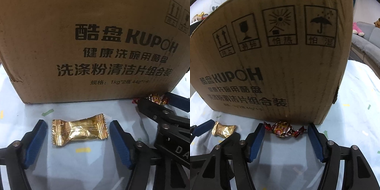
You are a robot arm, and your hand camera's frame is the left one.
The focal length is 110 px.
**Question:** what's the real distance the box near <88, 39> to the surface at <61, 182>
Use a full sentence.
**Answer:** The distance from the box near <88, 39> to the surface at <61, 182> is 11.0 centimetres.

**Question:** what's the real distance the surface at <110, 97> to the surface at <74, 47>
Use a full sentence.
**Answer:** The distance from the surface at <110, 97> to the surface at <74, 47> is 7.4 centimetres.

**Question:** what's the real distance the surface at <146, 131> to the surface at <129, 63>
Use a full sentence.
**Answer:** The distance from the surface at <146, 131> to the surface at <129, 63> is 8.1 centimetres.

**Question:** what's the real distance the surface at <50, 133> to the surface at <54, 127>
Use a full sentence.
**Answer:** The distance from the surface at <50, 133> to the surface at <54, 127> is 0.9 centimetres.

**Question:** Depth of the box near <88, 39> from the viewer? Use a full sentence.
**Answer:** Relative to the camera, the box near <88, 39> sits at a depth of 5.5 centimetres.

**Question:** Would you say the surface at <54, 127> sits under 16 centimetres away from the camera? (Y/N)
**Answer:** Y.

